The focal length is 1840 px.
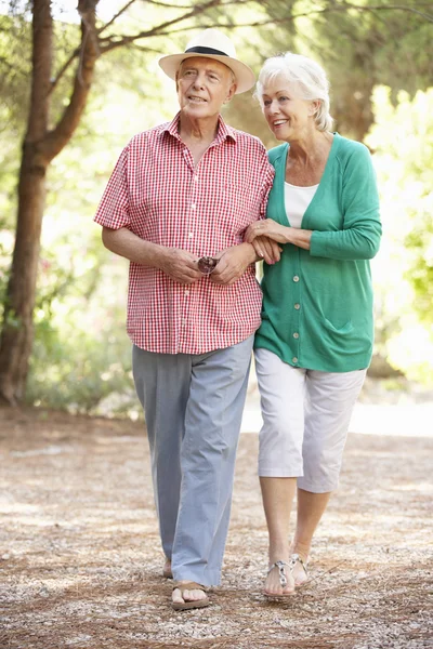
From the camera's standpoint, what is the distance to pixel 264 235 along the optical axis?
6311mm

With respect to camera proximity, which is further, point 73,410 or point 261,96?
point 73,410

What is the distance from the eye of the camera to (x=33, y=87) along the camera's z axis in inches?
624

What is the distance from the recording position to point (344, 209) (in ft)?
20.9

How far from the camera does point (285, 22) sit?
13.6 meters

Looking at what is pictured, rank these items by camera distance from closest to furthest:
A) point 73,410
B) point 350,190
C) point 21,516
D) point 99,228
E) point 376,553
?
1. point 350,190
2. point 376,553
3. point 21,516
4. point 73,410
5. point 99,228

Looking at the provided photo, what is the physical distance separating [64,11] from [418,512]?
3.57m

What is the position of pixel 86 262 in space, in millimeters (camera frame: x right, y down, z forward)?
(-1947, -929, 27413)

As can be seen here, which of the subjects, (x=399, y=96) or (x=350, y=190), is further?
(x=399, y=96)

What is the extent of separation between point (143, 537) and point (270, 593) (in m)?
2.53

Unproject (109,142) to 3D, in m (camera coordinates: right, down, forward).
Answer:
(-1.35, -2.32, 23.33)

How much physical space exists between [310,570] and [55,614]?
147cm

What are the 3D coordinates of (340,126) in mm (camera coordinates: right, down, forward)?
(1583, -2537, 23463)

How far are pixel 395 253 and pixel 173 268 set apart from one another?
10.5 meters

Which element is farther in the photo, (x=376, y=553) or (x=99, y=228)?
(x=99, y=228)

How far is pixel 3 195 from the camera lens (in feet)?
92.0

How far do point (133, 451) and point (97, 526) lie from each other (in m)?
5.37

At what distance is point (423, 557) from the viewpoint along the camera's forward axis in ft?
23.9

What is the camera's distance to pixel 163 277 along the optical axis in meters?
6.37

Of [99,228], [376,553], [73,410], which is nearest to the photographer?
[376,553]

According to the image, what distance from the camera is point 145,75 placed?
1902 cm

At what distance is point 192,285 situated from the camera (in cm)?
632

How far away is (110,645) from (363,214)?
1859mm
